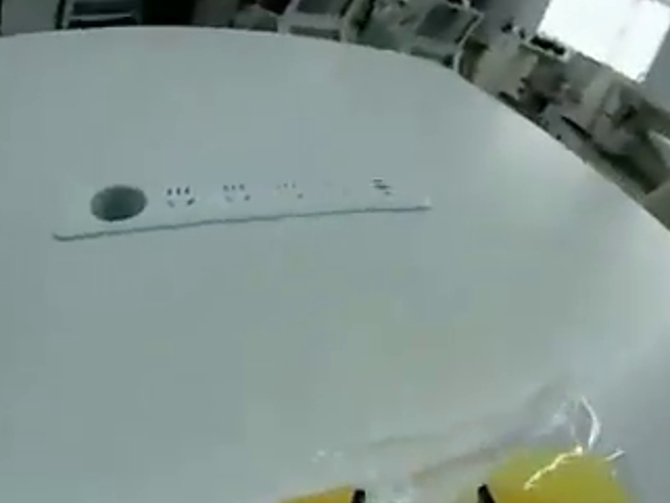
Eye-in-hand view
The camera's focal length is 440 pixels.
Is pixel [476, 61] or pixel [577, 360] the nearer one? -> pixel [577, 360]
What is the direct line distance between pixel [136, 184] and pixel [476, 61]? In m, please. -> 3.46
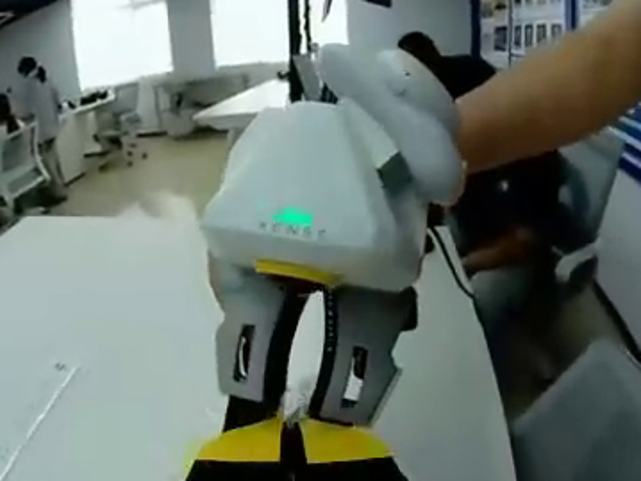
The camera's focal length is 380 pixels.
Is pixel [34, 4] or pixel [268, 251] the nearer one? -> pixel [268, 251]
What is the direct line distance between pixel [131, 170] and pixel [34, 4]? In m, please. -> 3.63
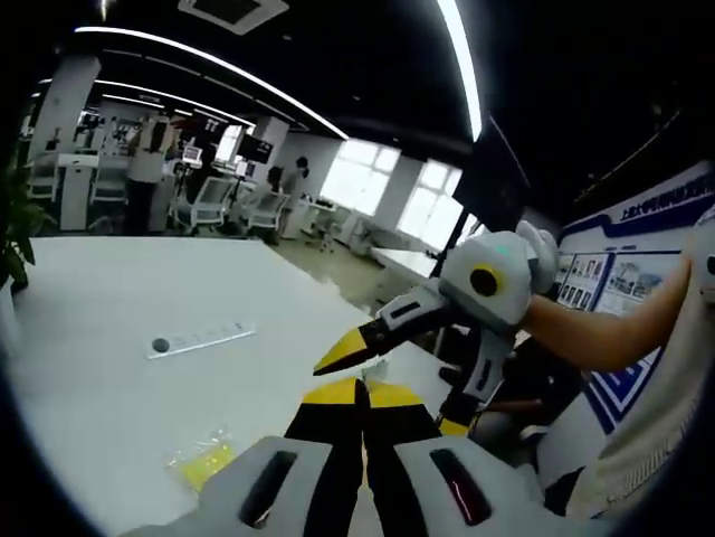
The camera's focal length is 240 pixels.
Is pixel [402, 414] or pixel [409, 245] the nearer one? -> pixel [402, 414]
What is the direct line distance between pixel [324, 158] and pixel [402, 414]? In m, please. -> 6.36
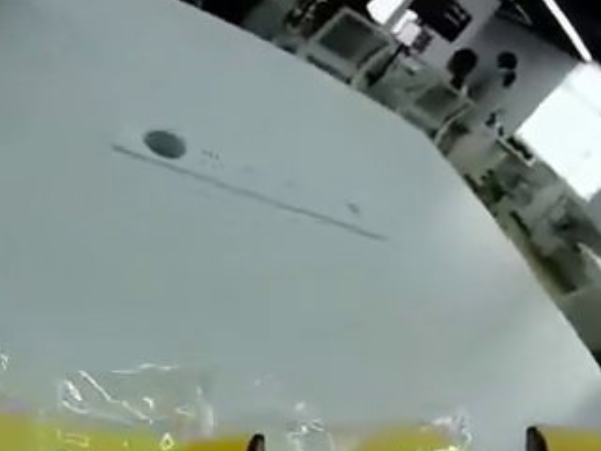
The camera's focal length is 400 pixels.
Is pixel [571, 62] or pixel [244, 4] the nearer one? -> pixel [244, 4]
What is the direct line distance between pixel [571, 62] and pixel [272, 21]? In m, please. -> 4.54
